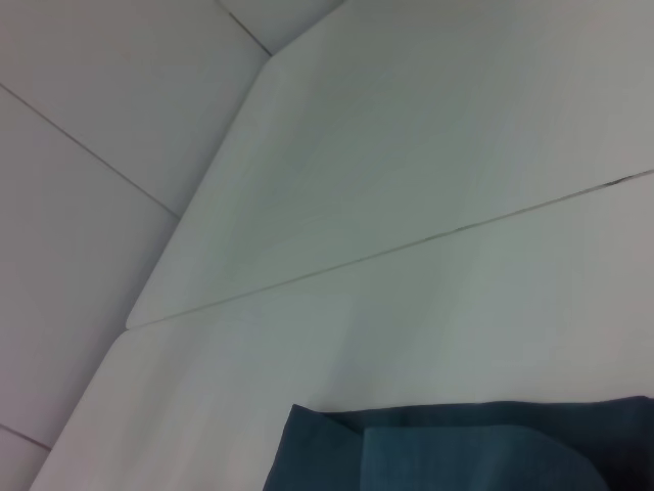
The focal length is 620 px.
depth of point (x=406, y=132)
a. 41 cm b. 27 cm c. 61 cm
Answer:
c
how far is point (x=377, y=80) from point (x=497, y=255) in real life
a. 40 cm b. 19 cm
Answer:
a
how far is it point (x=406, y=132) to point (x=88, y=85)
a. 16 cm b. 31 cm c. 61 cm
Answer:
c
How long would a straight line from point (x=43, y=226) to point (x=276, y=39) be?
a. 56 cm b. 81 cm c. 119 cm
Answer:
a
